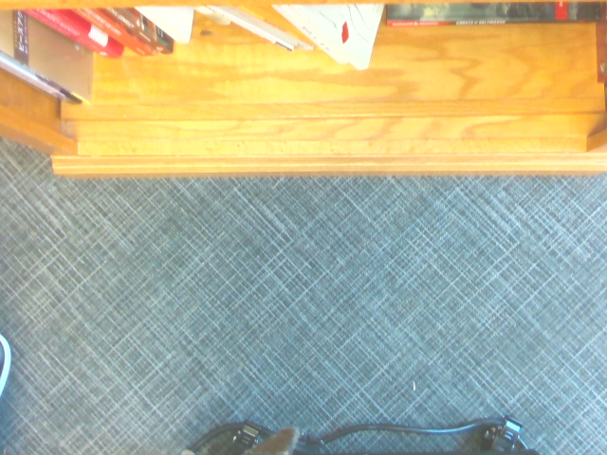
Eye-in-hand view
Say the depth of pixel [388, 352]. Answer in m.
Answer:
0.415 m
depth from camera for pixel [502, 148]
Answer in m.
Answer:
0.373 m
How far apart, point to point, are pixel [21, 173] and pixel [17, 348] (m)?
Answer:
0.126 m
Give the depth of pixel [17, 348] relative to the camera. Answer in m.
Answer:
0.418 m
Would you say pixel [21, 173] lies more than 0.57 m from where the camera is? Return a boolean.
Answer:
False
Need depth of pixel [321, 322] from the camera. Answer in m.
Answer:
0.416 m
